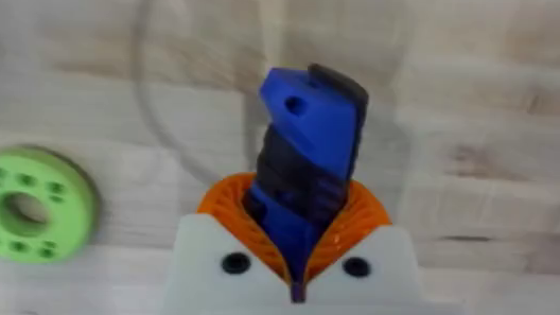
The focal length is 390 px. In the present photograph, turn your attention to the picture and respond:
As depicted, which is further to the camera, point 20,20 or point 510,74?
point 510,74

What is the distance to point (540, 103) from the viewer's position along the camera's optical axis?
29.7cm

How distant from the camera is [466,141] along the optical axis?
30.5cm

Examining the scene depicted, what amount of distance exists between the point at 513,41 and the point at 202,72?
0.221 metres

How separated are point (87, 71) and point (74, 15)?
35 millimetres

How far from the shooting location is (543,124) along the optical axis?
0.999ft

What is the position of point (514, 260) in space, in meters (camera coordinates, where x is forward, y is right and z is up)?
(0.359, 0.221, -0.097)

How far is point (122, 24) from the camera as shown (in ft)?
0.819

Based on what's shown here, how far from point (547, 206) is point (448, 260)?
0.322 feet

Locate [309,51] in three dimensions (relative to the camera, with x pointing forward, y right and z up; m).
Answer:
(0.266, 0.020, 0.073)

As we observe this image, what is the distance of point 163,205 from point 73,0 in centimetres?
15.4

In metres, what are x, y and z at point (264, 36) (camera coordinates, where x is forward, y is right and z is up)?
(0.260, -0.010, 0.081)

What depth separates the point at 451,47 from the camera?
0.894ft

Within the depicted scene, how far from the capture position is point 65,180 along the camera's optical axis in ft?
0.889

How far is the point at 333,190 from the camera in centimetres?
16.2

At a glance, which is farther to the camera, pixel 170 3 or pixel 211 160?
pixel 211 160

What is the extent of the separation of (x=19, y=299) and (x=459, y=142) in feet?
1.277

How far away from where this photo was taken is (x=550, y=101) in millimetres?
297

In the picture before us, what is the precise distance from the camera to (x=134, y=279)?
0.334 meters

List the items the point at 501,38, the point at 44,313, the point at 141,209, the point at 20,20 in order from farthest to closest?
the point at 44,313 > the point at 141,209 > the point at 501,38 > the point at 20,20

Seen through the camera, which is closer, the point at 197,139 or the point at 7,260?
the point at 197,139

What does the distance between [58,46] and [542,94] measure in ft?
1.136

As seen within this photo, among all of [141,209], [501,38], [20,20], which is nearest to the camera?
[20,20]
